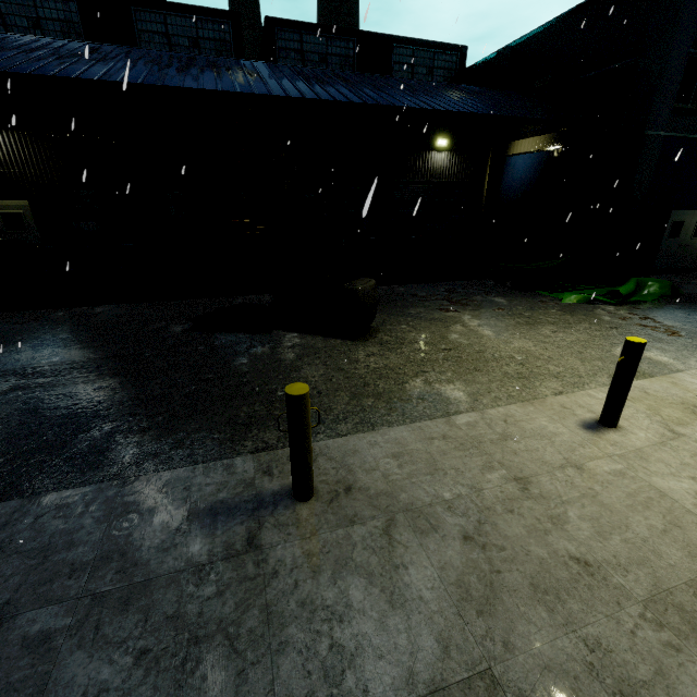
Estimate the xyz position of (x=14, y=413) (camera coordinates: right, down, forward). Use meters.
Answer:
(-4.83, 0.94, 5.04)

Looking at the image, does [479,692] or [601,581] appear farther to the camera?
[601,581]

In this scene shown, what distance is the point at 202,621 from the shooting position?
241 centimetres

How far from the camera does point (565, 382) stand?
234 inches

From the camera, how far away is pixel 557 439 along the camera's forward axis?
429 cm

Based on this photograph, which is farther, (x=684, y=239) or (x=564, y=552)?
(x=684, y=239)

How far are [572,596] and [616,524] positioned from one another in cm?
100

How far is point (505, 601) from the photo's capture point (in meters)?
2.54

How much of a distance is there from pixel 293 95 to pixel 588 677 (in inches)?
500

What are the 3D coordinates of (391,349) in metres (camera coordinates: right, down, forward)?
(0.90, 0.01, 7.30)

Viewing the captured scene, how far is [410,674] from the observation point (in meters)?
2.14

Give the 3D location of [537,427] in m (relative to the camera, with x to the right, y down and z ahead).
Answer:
(2.45, 1.02, 4.52)

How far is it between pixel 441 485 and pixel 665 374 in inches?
218

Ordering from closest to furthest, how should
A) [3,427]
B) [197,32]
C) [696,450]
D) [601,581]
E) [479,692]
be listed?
[479,692] → [601,581] → [696,450] → [3,427] → [197,32]

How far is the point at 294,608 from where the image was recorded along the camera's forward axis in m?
2.49

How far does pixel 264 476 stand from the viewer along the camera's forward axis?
3.69 metres

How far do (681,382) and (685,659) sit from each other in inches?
194

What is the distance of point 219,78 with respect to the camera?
1057 centimetres

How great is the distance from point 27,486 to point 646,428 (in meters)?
7.35

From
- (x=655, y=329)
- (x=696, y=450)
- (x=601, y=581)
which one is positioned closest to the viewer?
(x=601, y=581)

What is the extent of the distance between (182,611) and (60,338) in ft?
25.7

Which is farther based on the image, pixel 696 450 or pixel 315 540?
pixel 696 450

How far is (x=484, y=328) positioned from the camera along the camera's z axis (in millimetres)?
8523
